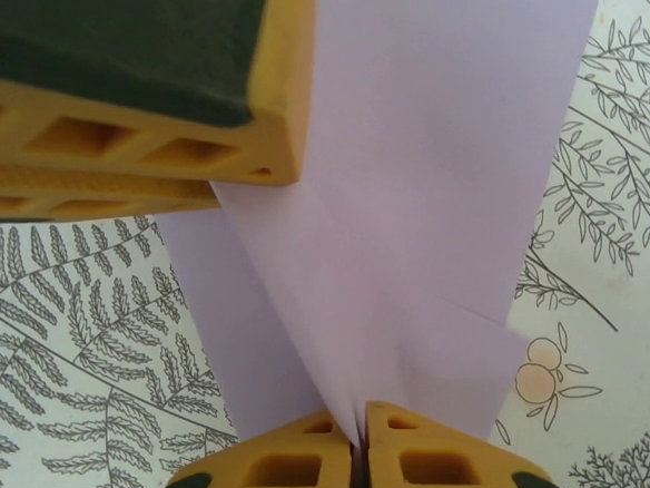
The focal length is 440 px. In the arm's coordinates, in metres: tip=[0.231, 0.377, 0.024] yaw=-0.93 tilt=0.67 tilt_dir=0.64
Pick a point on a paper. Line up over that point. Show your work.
Paper: at (386, 256)
Spot straight below the gripper: (359, 420)
Error right in the image: about 0.007 m
Error up in the image: about 0.040 m
Image right, in the arm's axes = (cos(yaw), sin(yaw)) = (cos(-0.93), sin(-0.93)) = (0.598, -0.802)
Image up, in the arm's axes = (-sin(yaw), cos(yaw)) = (0.802, 0.598)
Move = error right * image right + error up * image up = 0.007 * (0.598, -0.802) + 0.040 * (0.802, 0.598) = (0.036, 0.018) m
New position = tip + move = (0.231, 0.377) + (0.036, 0.018) = (0.267, 0.395) m
Length of the move = sqrt(0.036^2 + 0.018^2) = 0.040 m
Lined up before moving (within 0.02 m)? 0.040 >= 0.02, so no
